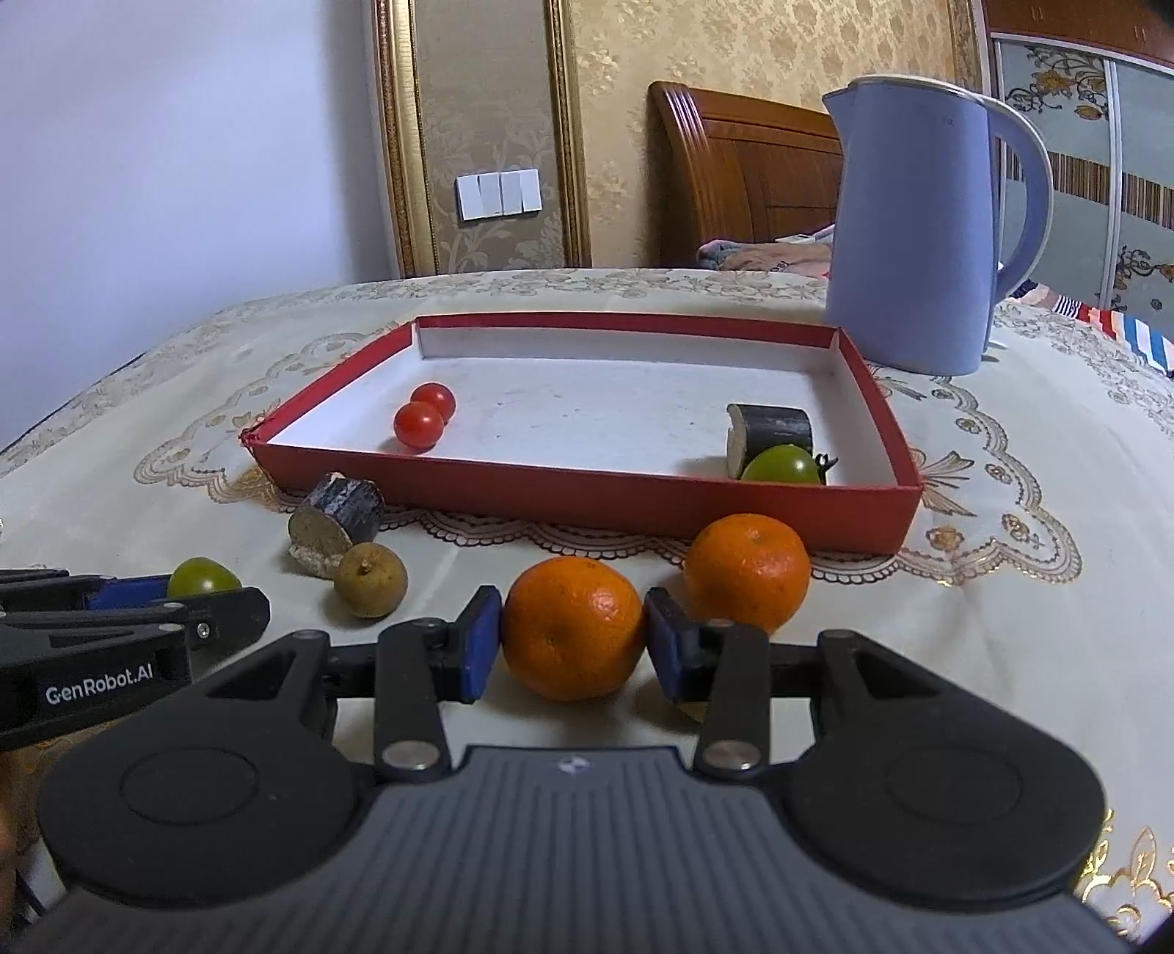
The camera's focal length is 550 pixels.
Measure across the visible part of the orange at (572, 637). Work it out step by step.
Actual span ≈ 3.7 cm
Edges: (572, 556), (572, 701)
Span in the image = 701 - 556 = 145 px
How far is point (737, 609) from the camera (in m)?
0.164
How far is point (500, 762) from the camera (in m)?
0.057
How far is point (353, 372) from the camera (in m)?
0.350
